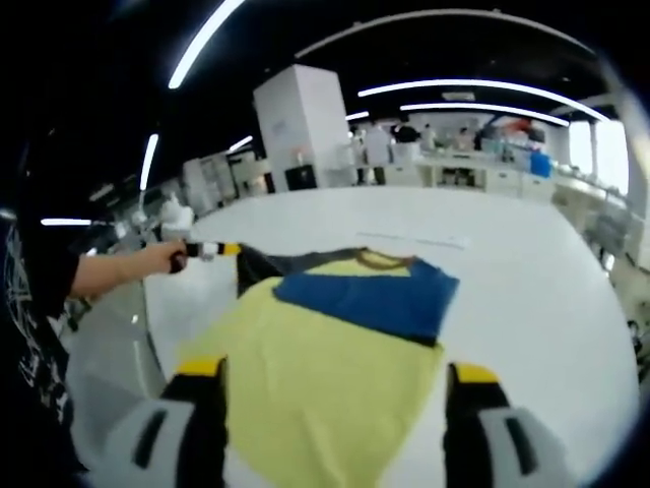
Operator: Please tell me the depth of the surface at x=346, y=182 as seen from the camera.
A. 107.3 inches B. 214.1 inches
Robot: A
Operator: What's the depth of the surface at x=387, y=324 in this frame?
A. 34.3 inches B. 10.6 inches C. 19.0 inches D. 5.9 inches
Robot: B
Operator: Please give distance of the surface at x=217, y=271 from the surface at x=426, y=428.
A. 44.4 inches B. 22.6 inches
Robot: B
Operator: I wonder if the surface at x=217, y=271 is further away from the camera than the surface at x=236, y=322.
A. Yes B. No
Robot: A
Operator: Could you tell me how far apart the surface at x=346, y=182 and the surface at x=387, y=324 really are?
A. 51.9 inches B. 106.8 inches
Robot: B
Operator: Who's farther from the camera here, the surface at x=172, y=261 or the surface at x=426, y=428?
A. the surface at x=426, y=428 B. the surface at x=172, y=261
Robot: B
